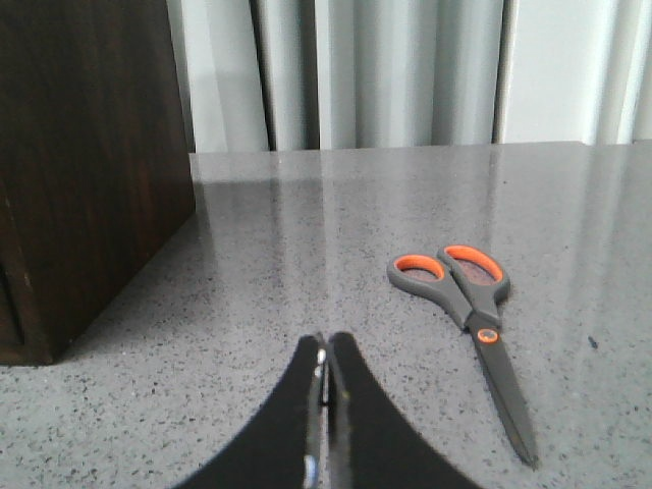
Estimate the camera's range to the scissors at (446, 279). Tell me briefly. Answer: The depth is 330 millimeters.
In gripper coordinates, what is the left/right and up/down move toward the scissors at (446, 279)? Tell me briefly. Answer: The gripper should go 79 millimeters right and 73 millimeters down.
